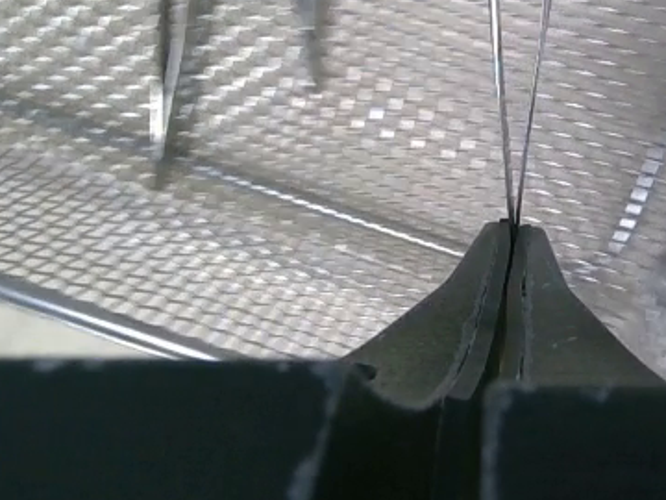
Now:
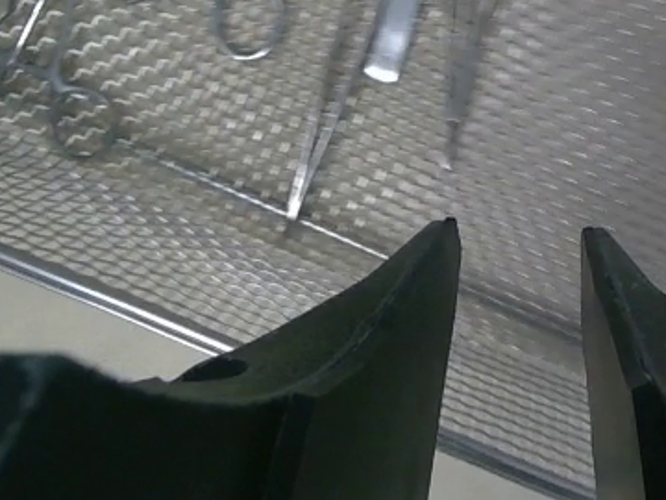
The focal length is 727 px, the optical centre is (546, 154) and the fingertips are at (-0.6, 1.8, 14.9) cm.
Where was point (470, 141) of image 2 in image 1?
[340, 52]
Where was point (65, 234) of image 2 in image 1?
out of view
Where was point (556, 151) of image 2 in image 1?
[441, 53]
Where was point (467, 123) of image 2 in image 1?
[331, 31]
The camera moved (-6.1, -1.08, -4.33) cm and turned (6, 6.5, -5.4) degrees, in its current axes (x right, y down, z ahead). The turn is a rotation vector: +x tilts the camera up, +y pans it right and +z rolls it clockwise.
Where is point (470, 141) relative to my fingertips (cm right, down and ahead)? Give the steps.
Match in image 1: (340, 52)
Lens distortion: small
Corrected for the turn = (340, 52) rotated by (-6, -6.5, 5.4) degrees = (258, 103)
Shift in x = 258 - 470 = -212 px
Pixels from centre = 258 - 546 = -288 px
Depth = (focal length * move right - pixels from centre * move ahead) / shift = (727 * (-6.1) - (-288) * (-4.33)) / (-212) = (-4434.7 - 1247.04) / (-212) = -5681.74 / (-212) = 26.8 cm
Right of the camera = (x - centre x) * depth / focal length = (470 - 546) * 26.8 / 727 = -2.8 cm
Down from the camera = (y - centre y) * depth / focal length = (141 - 154) * 26.8 / 727 = -0.5 cm
From the fingertips = (right, down, depth) - fingertips = (-2.8, -0.5, 26.8) - (-0.6, 1.8, 14.9) = (-2.2, -2.3, 11.9) cm
Between the fingers? no
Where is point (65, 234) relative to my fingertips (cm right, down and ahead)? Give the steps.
Match in image 1: out of view, so can't triangulate
Estimated depth: about 24.0 cm
Right of the camera: about -16.1 cm
Down from the camera: about 2.7 cm
From the fingertips = (right, down, depth) - fingertips = (-16.1, 2.7, 24.0) - (-0.6, 1.8, 14.9) = (-15.5, 0.9, 9.1) cm
Between the fingers? no
